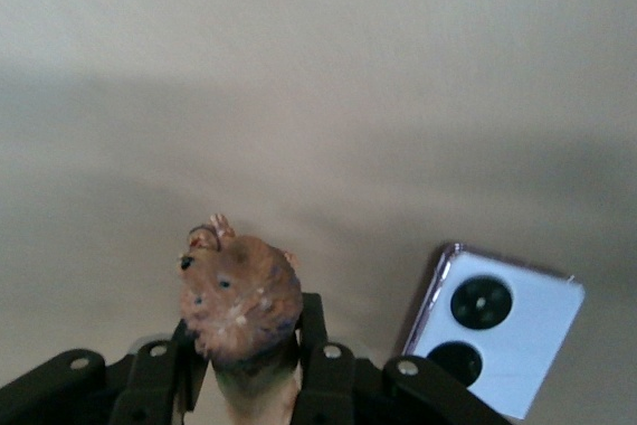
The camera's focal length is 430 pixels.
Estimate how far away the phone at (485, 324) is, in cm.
22.8
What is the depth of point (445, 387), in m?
0.103
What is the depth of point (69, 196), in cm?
22.7
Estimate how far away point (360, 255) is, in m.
0.232
